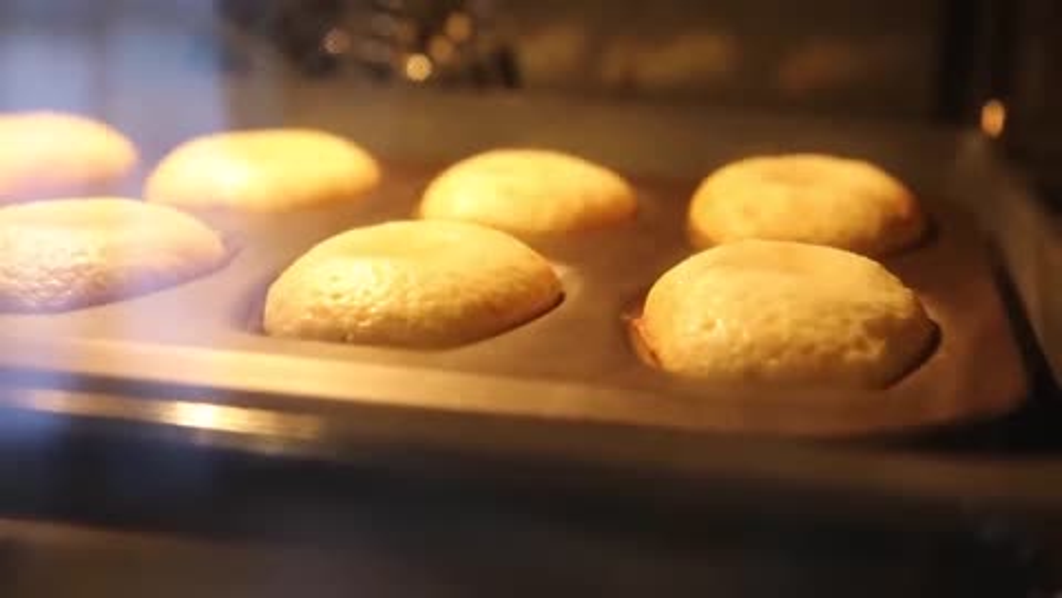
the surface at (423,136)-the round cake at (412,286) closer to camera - The round cake at (412,286)
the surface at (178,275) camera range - 64.4cm
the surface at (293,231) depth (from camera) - 69.4cm
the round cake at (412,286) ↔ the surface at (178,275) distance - 7.0cm
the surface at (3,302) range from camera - 61.6cm
